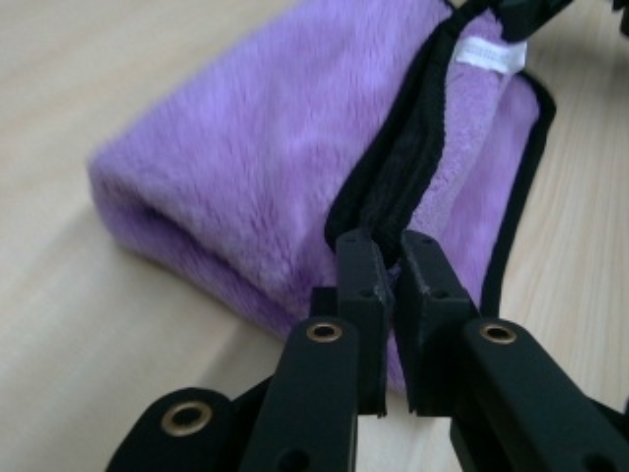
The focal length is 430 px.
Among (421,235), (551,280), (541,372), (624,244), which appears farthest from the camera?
(624,244)

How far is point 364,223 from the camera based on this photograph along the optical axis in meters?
0.125

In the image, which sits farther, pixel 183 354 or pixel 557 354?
pixel 557 354

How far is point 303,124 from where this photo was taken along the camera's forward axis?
15.8cm

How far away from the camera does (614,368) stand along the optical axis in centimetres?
16.5

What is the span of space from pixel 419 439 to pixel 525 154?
6.09 inches

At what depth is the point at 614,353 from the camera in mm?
169

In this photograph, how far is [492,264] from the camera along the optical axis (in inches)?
6.86

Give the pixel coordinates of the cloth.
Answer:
(264, 168)

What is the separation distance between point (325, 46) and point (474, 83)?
0.065 m

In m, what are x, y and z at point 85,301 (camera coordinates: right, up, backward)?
(-0.071, -0.020, -0.137)

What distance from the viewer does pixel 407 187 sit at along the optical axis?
0.440ft

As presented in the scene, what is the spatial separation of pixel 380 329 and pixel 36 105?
16.5 cm

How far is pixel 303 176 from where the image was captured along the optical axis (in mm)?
138

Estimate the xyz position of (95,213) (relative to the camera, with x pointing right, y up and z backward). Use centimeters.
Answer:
(-7.5, 0.8, -15.3)

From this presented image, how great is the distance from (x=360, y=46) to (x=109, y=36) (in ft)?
0.373

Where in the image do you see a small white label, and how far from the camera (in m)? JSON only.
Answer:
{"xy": [488, 54], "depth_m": 0.186}

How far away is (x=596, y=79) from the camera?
282mm

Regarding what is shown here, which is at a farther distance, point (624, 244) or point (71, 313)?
point (624, 244)
